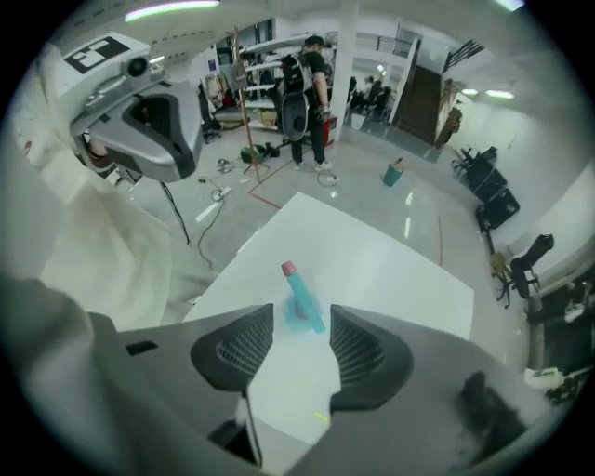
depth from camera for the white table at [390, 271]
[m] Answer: Roughly 0.394 m.
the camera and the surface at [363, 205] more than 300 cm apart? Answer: No
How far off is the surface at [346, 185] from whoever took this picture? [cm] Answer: Around 182.0 cm.
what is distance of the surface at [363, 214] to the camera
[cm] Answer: About 156.1 cm.
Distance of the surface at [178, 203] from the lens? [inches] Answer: It's about 62.6 in away.
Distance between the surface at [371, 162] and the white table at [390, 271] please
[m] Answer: That's roughly 2.573 m.
